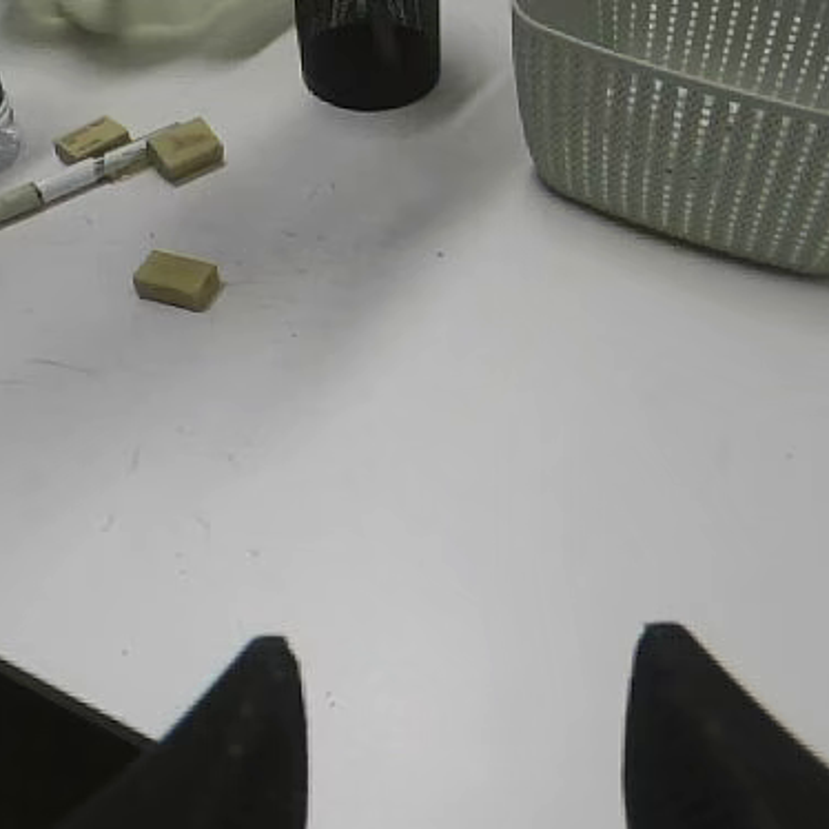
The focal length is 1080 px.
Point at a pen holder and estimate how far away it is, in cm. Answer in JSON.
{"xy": [369, 45], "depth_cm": 57.2}
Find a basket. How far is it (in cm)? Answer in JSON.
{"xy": [754, 100], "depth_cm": 44.4}
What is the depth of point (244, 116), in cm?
59.1
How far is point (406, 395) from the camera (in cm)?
46.5
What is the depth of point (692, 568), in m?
0.410
